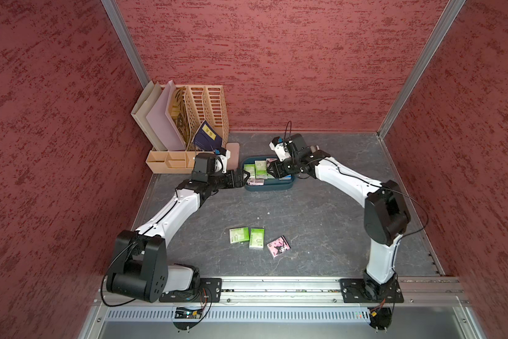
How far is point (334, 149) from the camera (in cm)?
117.0
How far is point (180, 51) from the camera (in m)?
0.921
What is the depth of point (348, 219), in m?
0.923
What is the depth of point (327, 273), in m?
0.793
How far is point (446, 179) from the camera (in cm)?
83.3
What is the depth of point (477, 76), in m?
0.715
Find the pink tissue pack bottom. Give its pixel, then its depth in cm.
(281, 244), 82.8 cm
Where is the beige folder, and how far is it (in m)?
(143, 106), 0.906 m
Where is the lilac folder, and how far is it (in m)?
(157, 117), 0.920 m
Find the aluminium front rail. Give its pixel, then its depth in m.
(433, 289), 0.775 m
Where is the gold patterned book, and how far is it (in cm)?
(177, 112), 101.8 cm
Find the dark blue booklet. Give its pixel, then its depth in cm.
(206, 137), 106.8 cm
